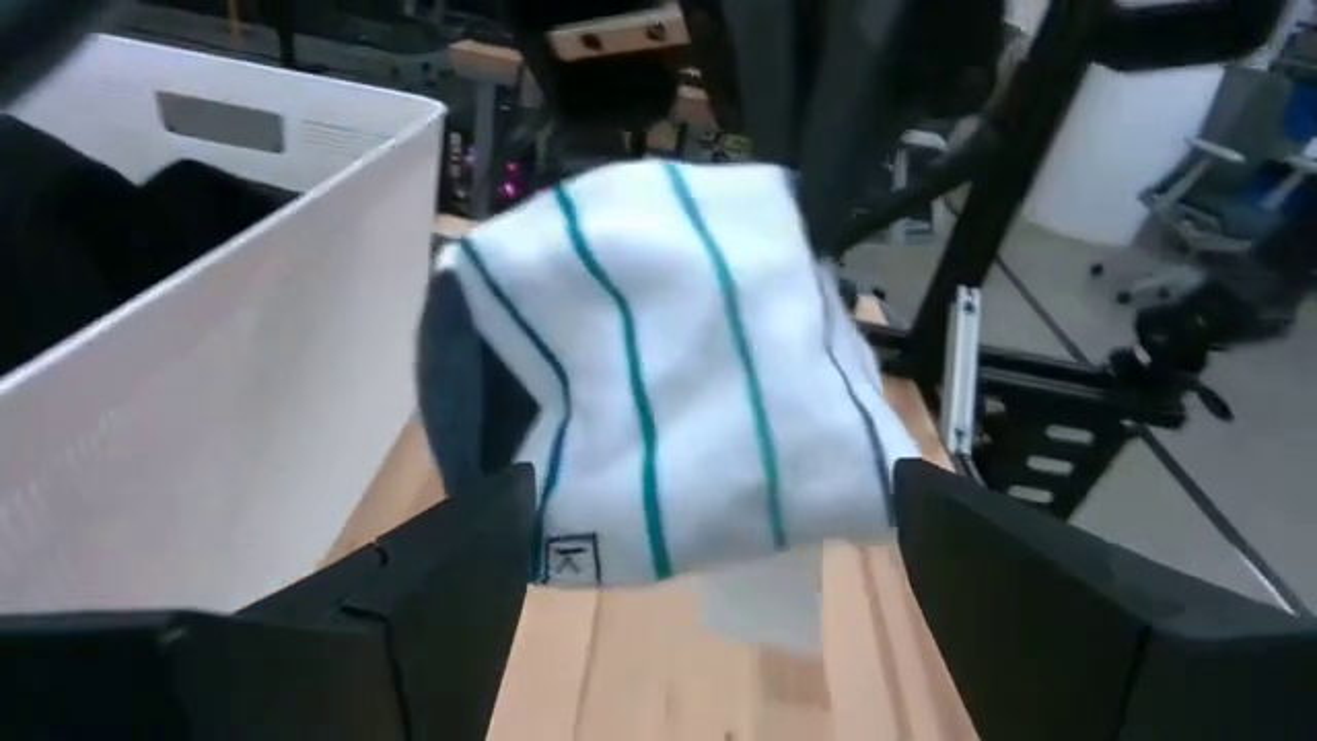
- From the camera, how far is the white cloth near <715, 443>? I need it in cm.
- 11.7 cm
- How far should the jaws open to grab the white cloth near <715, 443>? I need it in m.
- 0.060 m
